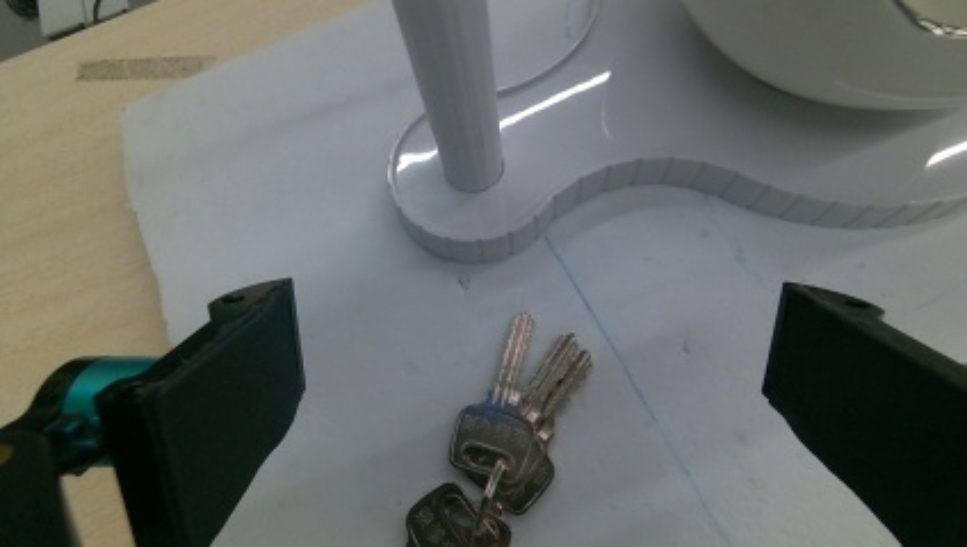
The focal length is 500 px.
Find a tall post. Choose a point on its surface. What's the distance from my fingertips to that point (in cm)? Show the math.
Where the fingertips would meet: at (526, 306), depth ~ 11.4 cm
Tall post: at (445, 26), depth ~ 10.2 cm
Forward = object depth - fingertip depth = 10.2 - 11.4 = -1.2 cm
Right of the fingertips ~ -1.7 cm
Down from the fingertips ~ -5.9 cm
Straight-line distance = sqrt(forward**2 + right**2 + down**2) = sqrt((-1.2)**2 + (-1.7)**2 + (-5.9)**2) = 6.3 cm
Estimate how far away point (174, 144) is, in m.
0.20
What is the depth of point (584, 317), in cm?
16.1
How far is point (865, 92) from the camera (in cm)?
12.9
